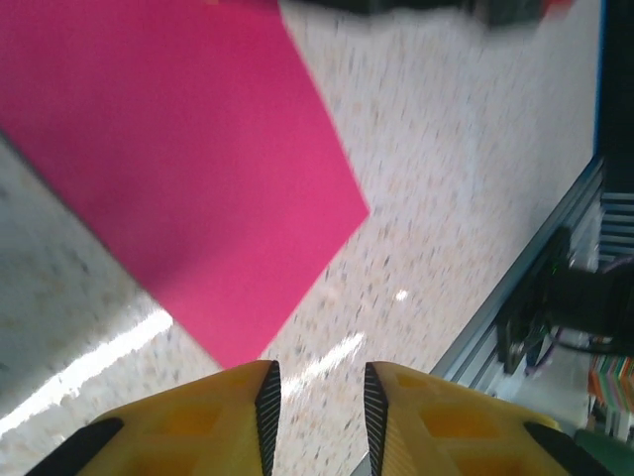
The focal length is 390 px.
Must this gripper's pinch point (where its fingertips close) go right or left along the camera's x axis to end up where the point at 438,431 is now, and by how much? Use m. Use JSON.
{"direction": "right", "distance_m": 0.020}

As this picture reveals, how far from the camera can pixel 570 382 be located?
0.608m

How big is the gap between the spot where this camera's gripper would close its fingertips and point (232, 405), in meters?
0.030

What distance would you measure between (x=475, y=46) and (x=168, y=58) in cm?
20.9

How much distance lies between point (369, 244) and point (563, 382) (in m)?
0.554

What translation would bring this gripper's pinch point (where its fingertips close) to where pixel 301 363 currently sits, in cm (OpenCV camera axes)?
(-0.8, 2.0, 7.5)

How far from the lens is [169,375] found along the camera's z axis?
0.124 m

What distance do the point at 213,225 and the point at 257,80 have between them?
53 millimetres

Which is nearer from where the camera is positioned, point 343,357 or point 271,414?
point 271,414

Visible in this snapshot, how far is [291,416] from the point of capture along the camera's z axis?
167mm

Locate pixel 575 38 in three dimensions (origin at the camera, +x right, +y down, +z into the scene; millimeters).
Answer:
(271, -209, 401)

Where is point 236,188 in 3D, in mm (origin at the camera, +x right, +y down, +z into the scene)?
(-28, -17, 133)

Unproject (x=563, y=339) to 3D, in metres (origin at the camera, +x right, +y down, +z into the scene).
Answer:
(0.267, 0.111, 0.413)

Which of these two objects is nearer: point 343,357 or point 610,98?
point 343,357

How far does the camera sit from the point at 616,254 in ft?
2.020

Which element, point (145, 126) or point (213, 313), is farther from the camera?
point (213, 313)

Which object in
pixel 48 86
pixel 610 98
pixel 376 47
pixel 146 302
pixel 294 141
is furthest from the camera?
pixel 610 98

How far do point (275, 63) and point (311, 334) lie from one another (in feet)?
0.362

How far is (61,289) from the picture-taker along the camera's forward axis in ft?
0.327

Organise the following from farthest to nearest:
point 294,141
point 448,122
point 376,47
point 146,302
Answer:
point 448,122, point 376,47, point 294,141, point 146,302

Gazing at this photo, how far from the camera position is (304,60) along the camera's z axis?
148mm

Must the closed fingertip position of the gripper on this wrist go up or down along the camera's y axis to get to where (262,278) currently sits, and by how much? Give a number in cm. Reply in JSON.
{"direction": "up", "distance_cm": 1.9}

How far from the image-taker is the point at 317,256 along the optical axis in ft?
0.546

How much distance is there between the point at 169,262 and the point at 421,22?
17.6cm

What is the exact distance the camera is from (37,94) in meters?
0.091

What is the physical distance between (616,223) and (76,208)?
73.2 cm

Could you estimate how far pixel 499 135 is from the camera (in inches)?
11.41
